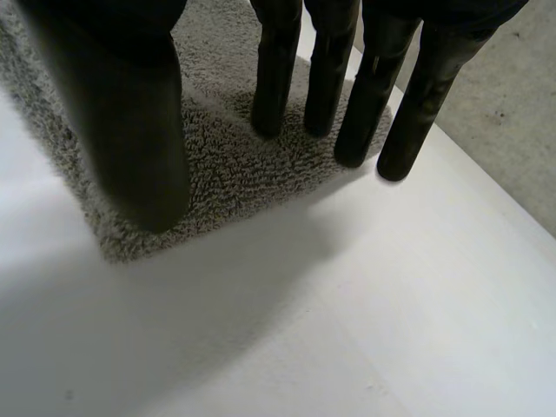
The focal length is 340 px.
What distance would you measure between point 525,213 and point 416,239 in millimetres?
326

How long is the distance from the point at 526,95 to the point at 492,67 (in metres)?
0.07

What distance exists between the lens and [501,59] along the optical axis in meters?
0.53

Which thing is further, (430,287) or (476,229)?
(476,229)

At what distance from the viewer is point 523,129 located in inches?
21.08

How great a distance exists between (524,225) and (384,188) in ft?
0.98

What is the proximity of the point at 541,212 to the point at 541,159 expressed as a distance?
85mm

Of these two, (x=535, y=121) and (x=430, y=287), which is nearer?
(x=430, y=287)

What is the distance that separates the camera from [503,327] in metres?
0.32

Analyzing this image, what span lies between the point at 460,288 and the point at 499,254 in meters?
0.12

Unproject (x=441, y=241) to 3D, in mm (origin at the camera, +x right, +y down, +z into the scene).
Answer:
(177, 38, 361)

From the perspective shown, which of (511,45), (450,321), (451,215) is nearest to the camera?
(450,321)

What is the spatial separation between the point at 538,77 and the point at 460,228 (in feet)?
1.01

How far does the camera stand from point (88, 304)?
185 millimetres

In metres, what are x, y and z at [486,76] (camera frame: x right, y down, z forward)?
(0.344, -0.209, 0.550)

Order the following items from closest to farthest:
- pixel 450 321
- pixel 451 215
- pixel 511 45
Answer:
pixel 450 321 < pixel 451 215 < pixel 511 45

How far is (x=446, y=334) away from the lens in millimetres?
283

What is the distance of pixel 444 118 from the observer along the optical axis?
0.60 m

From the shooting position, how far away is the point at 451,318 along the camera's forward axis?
0.30m

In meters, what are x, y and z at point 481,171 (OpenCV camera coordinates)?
(0.336, -0.055, 0.552)

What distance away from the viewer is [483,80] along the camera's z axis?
55.4 centimetres

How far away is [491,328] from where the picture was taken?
12.33 inches
